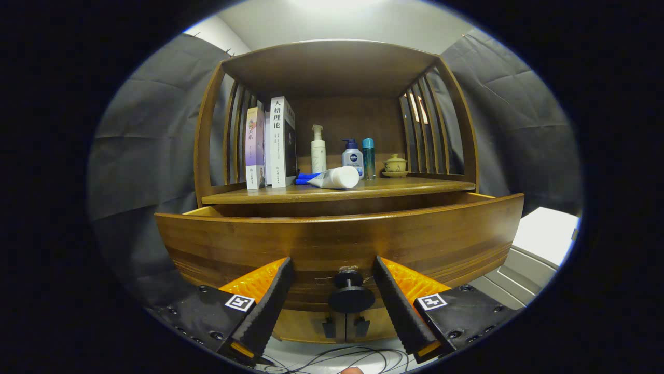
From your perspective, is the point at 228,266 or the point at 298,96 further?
the point at 298,96

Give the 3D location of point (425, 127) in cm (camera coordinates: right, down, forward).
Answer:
(26.8, -23.0, 42.4)

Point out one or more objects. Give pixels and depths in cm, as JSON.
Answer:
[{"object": "slim teal bottle", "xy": [369, 157], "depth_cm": 48.3}, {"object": "white tube", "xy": [336, 177], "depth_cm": 26.3}, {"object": "drawer", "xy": [337, 243], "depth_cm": 13.9}, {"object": "white pump bottle", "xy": [318, 149], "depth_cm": 46.8}, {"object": "small round dark knob", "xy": [350, 296], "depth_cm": 10.4}, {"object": "wooden cabinet", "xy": [204, 135], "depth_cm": 24.0}]

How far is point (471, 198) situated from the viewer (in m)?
0.24

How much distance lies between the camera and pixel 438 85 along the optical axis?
1006mm

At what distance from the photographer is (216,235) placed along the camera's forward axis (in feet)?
0.45

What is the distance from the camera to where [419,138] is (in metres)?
0.47

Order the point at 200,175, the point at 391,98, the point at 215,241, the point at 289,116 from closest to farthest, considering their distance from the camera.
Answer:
the point at 215,241 < the point at 200,175 < the point at 289,116 < the point at 391,98

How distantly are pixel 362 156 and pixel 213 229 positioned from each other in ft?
1.47

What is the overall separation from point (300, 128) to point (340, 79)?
0.24m

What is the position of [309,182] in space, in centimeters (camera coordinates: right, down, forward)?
(-5.7, -2.9, 35.8)

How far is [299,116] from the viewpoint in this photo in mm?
544

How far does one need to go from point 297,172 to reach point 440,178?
0.42 meters

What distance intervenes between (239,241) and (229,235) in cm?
1.3

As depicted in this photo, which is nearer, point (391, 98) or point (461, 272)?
point (461, 272)

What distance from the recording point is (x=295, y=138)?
50.3cm

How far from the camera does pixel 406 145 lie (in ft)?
1.81

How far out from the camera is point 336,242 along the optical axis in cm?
13.9
